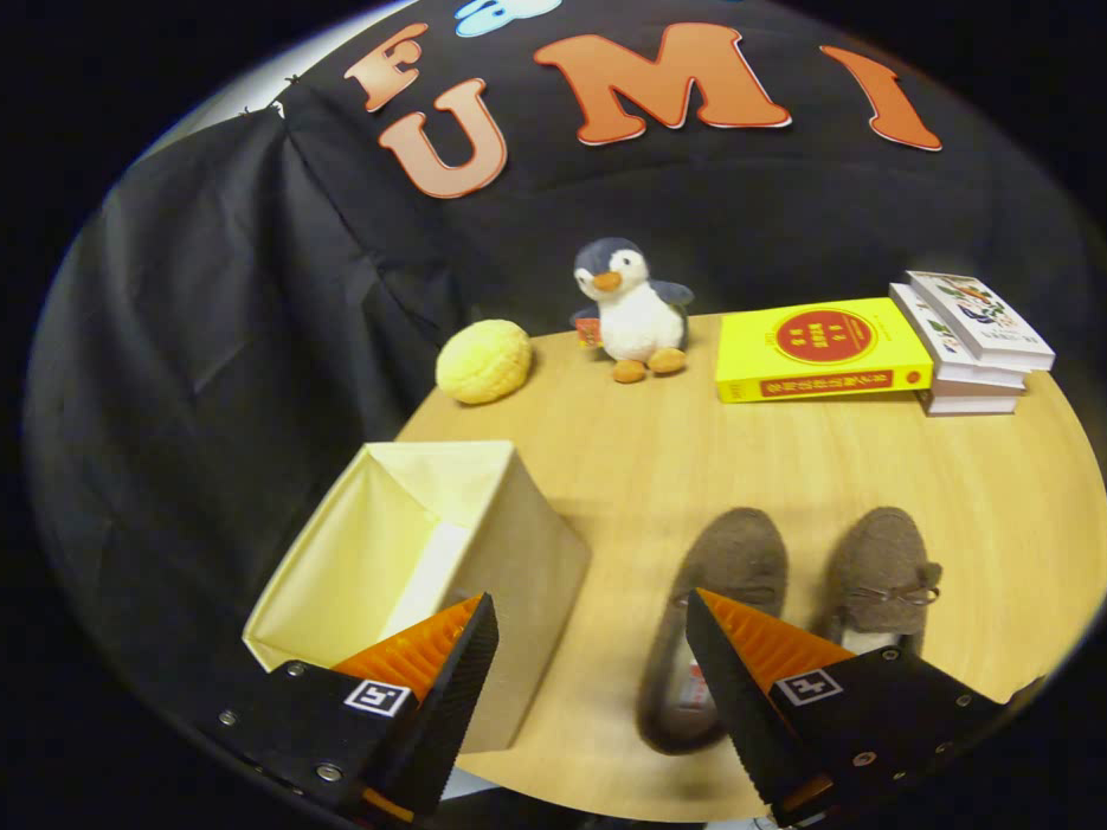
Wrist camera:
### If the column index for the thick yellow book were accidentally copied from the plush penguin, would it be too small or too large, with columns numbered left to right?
too small

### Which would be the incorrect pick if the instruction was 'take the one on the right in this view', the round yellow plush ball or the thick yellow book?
the round yellow plush ball

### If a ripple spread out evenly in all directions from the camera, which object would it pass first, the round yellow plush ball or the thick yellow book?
the thick yellow book

